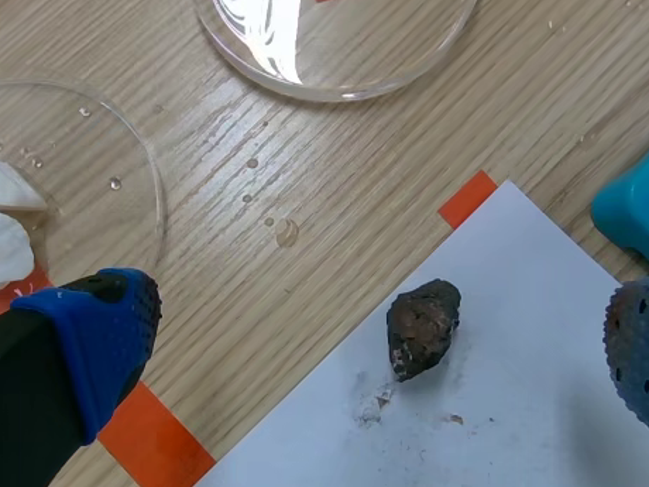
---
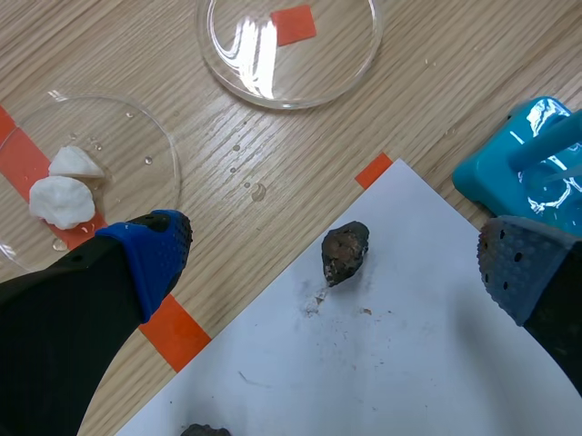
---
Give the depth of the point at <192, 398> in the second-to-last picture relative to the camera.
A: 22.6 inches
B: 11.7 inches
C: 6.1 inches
C: 6.1 inches
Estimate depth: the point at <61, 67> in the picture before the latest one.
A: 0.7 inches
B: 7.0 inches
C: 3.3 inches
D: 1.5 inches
B: 7.0 inches
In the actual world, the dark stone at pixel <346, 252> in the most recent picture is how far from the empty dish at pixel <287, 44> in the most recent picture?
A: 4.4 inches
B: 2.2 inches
A: 4.4 inches
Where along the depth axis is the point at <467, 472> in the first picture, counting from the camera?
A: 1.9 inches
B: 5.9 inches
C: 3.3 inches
B: 5.9 inches
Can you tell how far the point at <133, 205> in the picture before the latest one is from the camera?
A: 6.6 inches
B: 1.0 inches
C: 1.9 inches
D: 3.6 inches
A: 6.6 inches
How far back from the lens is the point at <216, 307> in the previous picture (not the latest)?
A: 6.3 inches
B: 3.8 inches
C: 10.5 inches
A: 6.3 inches
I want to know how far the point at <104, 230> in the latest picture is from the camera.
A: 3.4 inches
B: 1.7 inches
A: 3.4 inches
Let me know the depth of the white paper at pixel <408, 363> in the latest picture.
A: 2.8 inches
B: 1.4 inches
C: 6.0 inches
C: 6.0 inches
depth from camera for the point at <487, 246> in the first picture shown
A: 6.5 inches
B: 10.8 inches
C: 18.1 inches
A: 6.5 inches
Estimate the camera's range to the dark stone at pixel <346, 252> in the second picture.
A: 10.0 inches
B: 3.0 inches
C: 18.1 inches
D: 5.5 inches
D: 5.5 inches
